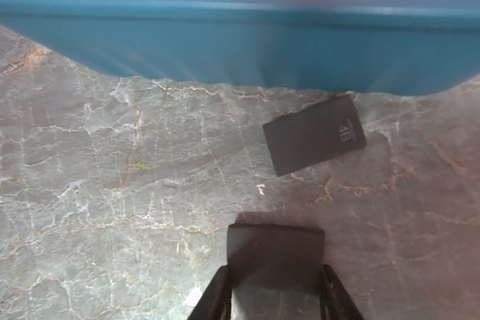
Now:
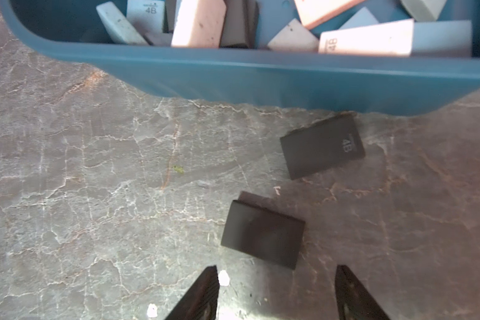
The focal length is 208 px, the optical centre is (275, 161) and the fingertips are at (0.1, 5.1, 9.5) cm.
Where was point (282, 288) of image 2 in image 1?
[268, 308]
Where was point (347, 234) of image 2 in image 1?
[346, 241]
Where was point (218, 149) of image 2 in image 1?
[189, 141]
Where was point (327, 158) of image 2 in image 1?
[320, 148]
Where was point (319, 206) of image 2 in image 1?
[312, 207]
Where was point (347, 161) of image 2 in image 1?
[344, 152]
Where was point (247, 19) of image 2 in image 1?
out of view
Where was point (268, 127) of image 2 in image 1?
[249, 113]
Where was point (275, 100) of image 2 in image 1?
[256, 76]
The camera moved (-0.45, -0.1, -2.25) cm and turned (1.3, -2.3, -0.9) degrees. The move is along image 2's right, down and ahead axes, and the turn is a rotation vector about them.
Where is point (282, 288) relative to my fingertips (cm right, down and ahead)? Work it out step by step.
In image 1: (268, 308)
Lens distortion: small
Corrected for the turn = (268, 308) rotated by (-1.3, 2.3, 0.9) degrees = (274, 315)
Parallax in y = 315 - 288 = 27 px
Pixels from centre = 315 - 161 = 154 px
Depth = (focal length × move down - pixels from centre × move ahead) / parallax = (208 × (-0.1) - 154 × (-2.25)) / 27 = (-20.8 - (-346.5)) / 27 = 325.7 / 27 = 12.1 cm
Right of the camera ≈ 0.4 cm
Down from the camera ≈ 6.9 cm
From the fingertips = (right, down, depth) - fingertips = (0.4, 6.9, 12.1) - (0.1, 5.1, 9.5) = (0.3, 1.8, 2.6) cm
Between the fingers? no
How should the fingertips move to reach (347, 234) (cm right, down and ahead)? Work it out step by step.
In image 1: (346, 241)
Lens distortion: small
Corrected for the turn = (346, 241) rotated by (-1.3, 2.3, 0.9) degrees = (355, 249)
Parallax in y = 249 - 234 = 15 px
Pixels from centre = 249 - 161 = 88 px
Depth = (focal length × move down - pixels from centre × move ahead) / parallax = (208 × (-0.1) - 88 × (-2.25)) / 15 = (-20.8 - (-198)) / 15 = 177.2 / 15 = 11.8 cm
Right of the camera ≈ 4.1 cm
Down from the camera ≈ 3.9 cm
From the fingertips = (right, down, depth) - fingertips = (4.1, 3.9, 11.8) - (0.1, 5.1, 9.5) = (4.0, -1.2, 2.3) cm
Between the fingers? no
